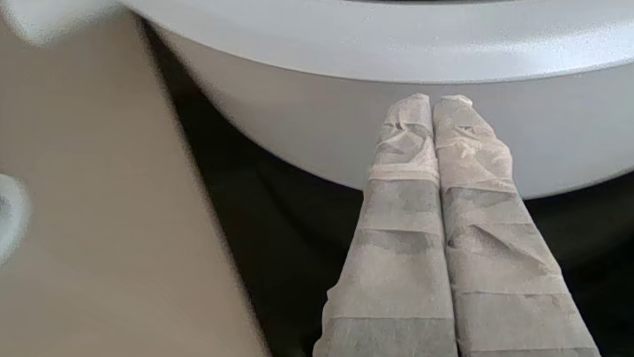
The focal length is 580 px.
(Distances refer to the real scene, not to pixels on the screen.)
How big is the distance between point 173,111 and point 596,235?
0.213 metres

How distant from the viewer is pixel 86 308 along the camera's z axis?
270mm

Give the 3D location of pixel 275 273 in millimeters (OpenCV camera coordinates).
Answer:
(-17, 40, 253)

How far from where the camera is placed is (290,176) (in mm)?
271

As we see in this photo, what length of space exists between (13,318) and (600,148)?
26.1cm

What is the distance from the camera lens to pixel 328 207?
0.260 metres

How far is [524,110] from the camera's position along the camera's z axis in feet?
0.575

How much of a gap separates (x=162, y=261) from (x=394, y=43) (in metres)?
0.170

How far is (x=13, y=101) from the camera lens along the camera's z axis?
1.119ft

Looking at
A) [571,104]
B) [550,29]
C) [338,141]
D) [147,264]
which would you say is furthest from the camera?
[147,264]

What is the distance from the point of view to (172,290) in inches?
10.39

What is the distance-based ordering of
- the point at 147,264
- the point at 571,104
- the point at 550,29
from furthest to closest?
1. the point at 147,264
2. the point at 571,104
3. the point at 550,29

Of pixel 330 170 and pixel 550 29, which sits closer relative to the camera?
pixel 550 29

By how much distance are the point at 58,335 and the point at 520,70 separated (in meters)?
0.228

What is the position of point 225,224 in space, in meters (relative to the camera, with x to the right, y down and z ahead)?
(-0.040, 0.021, 0.269)

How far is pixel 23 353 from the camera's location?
0.880ft

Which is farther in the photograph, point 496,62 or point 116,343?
point 116,343

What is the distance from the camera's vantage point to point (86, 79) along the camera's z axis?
13.18 inches

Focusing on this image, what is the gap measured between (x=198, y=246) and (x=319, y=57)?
142 mm

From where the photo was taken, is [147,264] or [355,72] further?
[147,264]

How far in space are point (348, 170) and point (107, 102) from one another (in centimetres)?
15.6

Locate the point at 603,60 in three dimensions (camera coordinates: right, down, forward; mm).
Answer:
(70, -29, 133)

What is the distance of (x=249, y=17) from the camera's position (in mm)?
160
